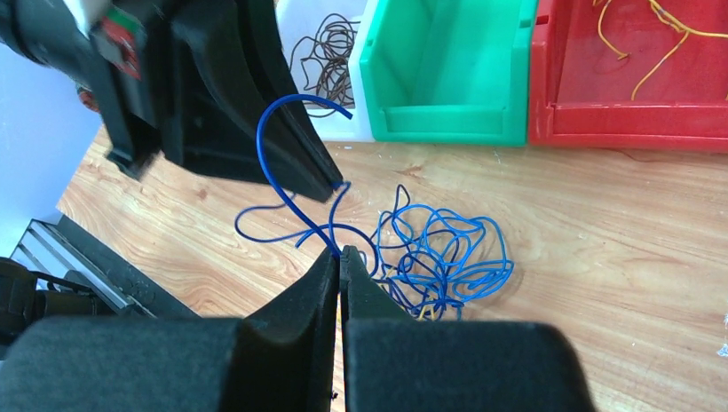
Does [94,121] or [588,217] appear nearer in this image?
[588,217]

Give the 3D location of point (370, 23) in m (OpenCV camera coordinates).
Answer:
(0.005, -0.144, 0.299)

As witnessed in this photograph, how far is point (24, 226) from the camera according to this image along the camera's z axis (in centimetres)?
63.3

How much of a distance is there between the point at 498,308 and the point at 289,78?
0.200m

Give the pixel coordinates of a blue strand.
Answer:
(260,143)

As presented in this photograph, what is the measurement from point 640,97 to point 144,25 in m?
0.297

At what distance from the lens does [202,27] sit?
0.114 metres

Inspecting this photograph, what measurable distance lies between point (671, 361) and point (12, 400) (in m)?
0.279

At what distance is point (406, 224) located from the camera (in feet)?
1.024

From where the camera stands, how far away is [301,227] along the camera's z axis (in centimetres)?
36.5

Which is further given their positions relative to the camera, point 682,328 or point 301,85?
point 301,85

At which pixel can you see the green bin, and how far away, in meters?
(438, 119), 0.285 meters

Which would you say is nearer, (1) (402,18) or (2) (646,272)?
(2) (646,272)

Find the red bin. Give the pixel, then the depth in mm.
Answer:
(624, 119), 227 mm

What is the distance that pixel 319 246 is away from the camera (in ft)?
1.142

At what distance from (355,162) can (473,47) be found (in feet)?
0.482

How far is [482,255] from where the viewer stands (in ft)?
0.913

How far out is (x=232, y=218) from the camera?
0.413 m

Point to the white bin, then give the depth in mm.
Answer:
[344,130], 332 mm

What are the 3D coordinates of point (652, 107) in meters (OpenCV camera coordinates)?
(0.165, -0.056, 0.218)

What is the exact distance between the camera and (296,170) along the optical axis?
0.190 meters
